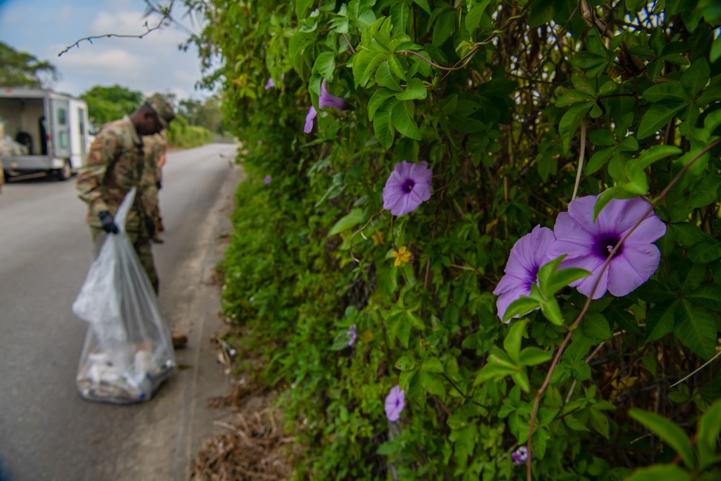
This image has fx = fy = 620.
For this image, determine the depth of the uniform trouser at (139, 249). Answer in a sentence.
The uniform trouser at (139, 249) sits 347 cm from the camera.

What is the distance between the white plastic trash bag at (122, 325) and the soldier at (124, 176), measured point to point? Answer in a sentence.
As the crow flies, the white plastic trash bag at (122, 325) to the soldier at (124, 176) is 86 cm.

Camera distance of the uniform sleeve at (97, 171)? Answer in a sentence.
The uniform sleeve at (97, 171) has a depth from the camera of 323 cm.

Estimate how far from the lens the white plastic trash bag at (122, 325) is. Answer in a sentence.
Relative to the camera, the white plastic trash bag at (122, 325) sits at a depth of 296 cm.

Say how much deeper the point at (94, 313) sits than the point at (367, 59). Answer in a sentence.
The depth of the point at (94, 313) exceeds that of the point at (367, 59) by 171 cm.

Roughly how much farther back than the point at (307, 372) is the point at (91, 296)? Answer in a sentence.
The range offset of the point at (91, 296) beyond the point at (307, 372) is 45 cm.

